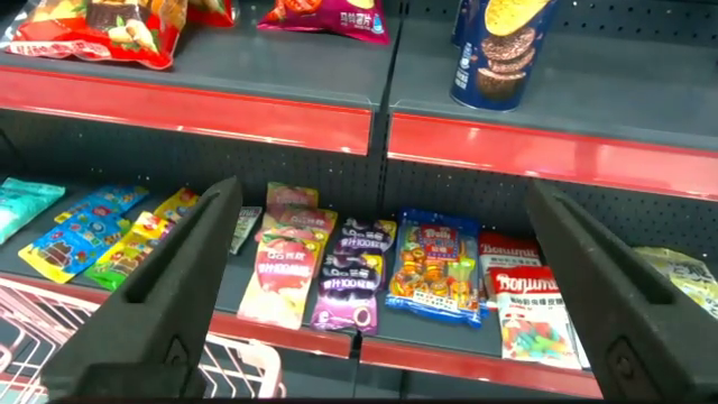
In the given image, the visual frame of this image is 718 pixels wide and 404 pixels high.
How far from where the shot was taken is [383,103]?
1.158ft

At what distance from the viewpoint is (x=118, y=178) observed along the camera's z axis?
84.4 centimetres

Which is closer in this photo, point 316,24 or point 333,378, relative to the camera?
point 316,24

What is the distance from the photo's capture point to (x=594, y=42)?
0.500m

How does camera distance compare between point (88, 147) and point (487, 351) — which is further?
point (88, 147)

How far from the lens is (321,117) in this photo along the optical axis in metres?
0.329

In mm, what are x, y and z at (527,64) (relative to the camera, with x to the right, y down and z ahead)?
(139, -121, 308)

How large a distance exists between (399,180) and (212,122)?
17.61 inches

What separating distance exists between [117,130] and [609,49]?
88.5 centimetres

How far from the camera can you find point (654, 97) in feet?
1.236

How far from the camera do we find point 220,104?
33.9 cm

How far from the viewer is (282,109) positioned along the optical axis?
1.086 feet

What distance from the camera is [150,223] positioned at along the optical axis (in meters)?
0.726

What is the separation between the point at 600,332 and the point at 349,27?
17.39 inches

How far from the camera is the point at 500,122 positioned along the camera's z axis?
12.41 inches

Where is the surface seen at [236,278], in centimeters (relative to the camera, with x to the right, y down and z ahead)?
(-22.6, 12.7, 66.3)

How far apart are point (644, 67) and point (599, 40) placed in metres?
0.091

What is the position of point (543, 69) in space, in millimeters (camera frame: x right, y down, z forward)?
(207, -159, 419)

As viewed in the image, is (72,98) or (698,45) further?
(698,45)

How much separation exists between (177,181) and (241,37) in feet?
1.603

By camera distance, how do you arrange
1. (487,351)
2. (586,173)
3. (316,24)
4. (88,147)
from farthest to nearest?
(88,147), (487,351), (316,24), (586,173)

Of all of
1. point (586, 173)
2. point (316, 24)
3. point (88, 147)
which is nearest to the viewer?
point (586, 173)

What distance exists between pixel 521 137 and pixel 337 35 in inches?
10.77
